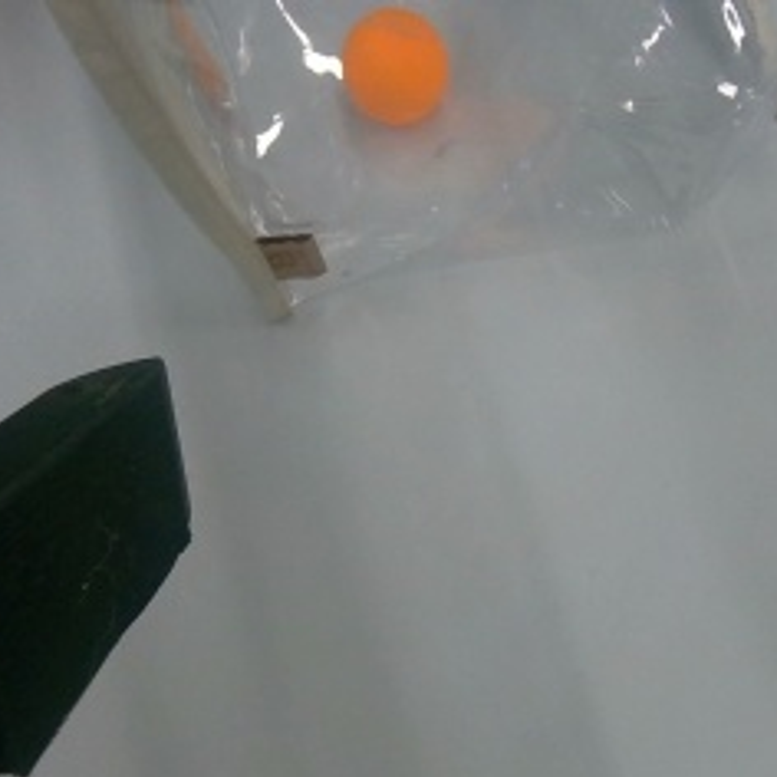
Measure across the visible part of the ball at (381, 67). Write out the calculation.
True size ~ 4.1 cm
Edge pixels: (344, 67), (449, 67)
Size in the image = 449 - 344 = 105 px
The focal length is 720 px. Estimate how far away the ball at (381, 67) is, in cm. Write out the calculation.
Depth = focal length * true size / size in the image = 720 * 4.1 / 105 = 28.1 cm
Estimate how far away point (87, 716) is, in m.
0.252
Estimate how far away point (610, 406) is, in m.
0.271
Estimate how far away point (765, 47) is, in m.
0.293
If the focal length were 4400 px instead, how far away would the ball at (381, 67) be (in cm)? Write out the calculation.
Depth = focal length * true size / size in the image = 4400 * 4.1 / 105 = 171.8 cm
